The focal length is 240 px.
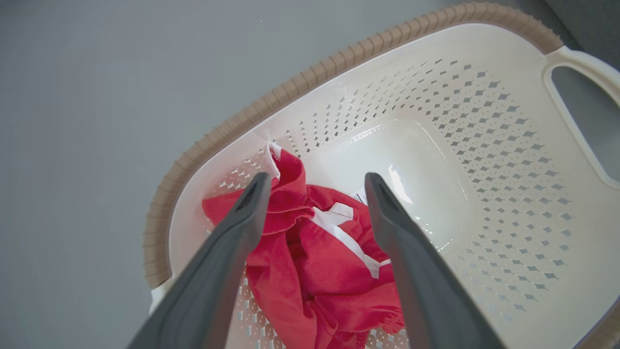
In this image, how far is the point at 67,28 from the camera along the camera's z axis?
223 millimetres

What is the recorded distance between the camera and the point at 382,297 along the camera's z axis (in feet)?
0.557

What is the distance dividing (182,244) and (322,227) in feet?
0.308

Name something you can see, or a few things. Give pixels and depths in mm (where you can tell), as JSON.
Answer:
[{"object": "white handle", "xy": [581, 63]}, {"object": "red garment", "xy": [329, 261], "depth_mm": 175}]

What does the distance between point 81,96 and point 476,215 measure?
41.2cm

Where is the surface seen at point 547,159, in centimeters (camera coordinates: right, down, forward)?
(18.2, -0.6, 17.3)

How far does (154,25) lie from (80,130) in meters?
0.127

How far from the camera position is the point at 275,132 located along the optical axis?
147 mm

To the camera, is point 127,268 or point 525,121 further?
point 127,268

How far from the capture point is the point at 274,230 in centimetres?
16.4

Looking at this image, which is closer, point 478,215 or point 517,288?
point 517,288

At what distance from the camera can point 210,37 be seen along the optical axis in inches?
9.43

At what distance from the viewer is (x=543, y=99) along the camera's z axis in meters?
0.156

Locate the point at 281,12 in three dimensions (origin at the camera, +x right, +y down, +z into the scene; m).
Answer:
(-0.030, -0.165, 0.250)

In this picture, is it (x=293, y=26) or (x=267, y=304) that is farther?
(x=293, y=26)

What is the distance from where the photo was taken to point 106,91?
8.84 inches

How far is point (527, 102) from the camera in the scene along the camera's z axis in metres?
0.165

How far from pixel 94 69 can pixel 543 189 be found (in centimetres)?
42.0
